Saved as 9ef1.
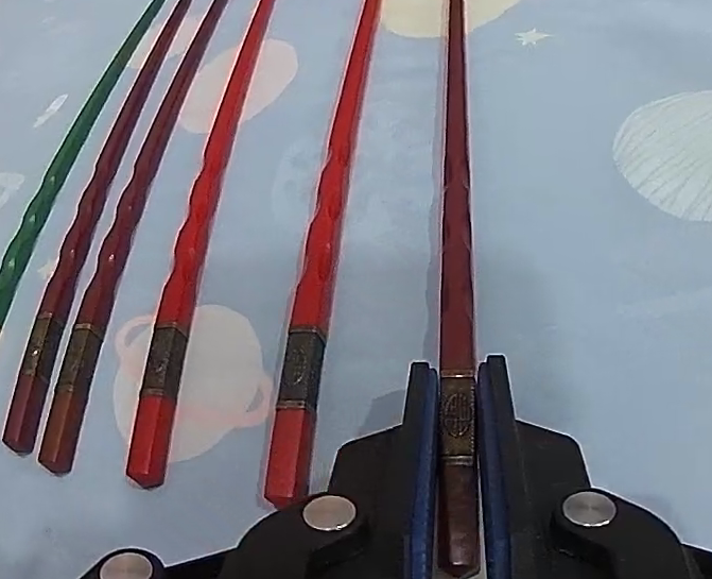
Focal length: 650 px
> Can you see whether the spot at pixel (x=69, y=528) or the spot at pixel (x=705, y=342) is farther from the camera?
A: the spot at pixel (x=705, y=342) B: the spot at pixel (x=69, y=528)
B: the spot at pixel (x=69, y=528)
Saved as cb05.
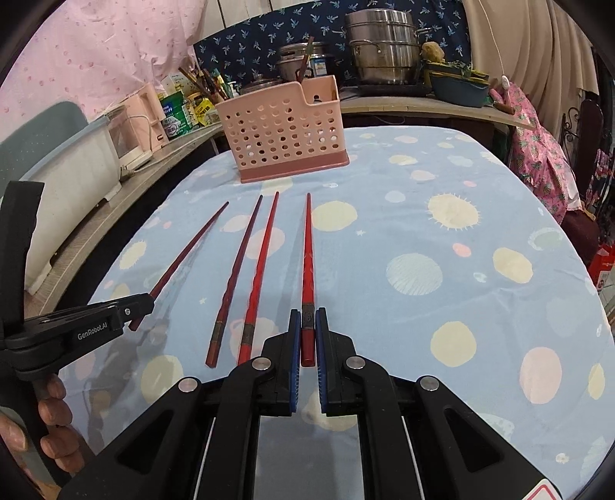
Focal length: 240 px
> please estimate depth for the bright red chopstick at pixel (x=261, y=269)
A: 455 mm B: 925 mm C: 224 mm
C: 224 mm
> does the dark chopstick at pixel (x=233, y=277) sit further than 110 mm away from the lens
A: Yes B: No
A: Yes
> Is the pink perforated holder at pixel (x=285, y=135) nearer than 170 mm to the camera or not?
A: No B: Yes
A: No
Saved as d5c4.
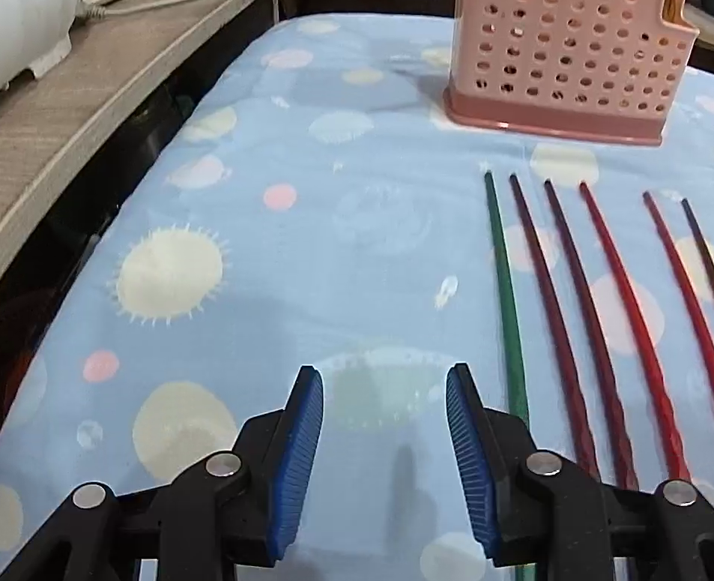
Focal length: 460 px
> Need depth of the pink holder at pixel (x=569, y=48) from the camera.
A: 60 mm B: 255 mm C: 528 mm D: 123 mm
B: 255 mm
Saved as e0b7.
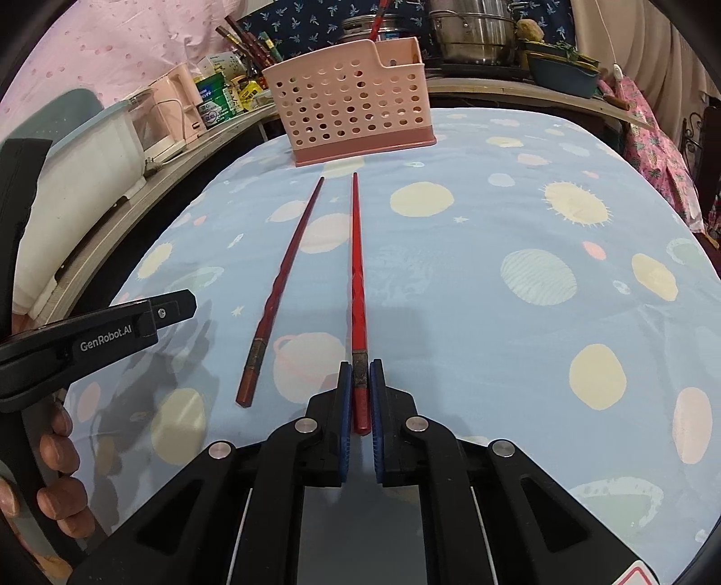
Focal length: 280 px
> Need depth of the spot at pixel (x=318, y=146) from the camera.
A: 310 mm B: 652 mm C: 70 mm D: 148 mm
A: 310 mm
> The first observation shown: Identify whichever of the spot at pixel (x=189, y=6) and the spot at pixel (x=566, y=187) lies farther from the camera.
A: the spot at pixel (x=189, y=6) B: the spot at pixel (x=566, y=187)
A: the spot at pixel (x=189, y=6)
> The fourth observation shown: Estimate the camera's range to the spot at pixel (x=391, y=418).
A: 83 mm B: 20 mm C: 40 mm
A: 83 mm
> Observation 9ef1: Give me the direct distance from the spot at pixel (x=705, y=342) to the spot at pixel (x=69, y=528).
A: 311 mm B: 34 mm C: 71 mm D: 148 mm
D: 148 mm
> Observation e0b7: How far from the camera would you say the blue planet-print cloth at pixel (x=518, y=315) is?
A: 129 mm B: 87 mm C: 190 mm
A: 129 mm
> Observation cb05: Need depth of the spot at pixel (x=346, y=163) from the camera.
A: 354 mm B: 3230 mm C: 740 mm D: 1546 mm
A: 354 mm
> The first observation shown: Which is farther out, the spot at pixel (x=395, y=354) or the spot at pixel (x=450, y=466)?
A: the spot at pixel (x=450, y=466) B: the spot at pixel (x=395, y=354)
B: the spot at pixel (x=395, y=354)
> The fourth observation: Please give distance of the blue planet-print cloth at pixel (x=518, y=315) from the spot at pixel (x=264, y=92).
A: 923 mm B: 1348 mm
A: 923 mm
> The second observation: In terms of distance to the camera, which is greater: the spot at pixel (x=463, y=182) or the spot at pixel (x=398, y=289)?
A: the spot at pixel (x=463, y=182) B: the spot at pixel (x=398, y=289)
A: the spot at pixel (x=463, y=182)
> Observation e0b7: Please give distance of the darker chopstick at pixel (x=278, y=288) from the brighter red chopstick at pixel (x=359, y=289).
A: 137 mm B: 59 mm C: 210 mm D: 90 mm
B: 59 mm
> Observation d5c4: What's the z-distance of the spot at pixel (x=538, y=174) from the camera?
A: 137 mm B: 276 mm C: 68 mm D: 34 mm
B: 276 mm
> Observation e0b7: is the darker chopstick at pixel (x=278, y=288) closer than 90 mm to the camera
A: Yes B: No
B: No
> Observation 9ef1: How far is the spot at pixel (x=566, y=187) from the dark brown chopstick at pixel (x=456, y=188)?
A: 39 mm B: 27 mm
B: 27 mm
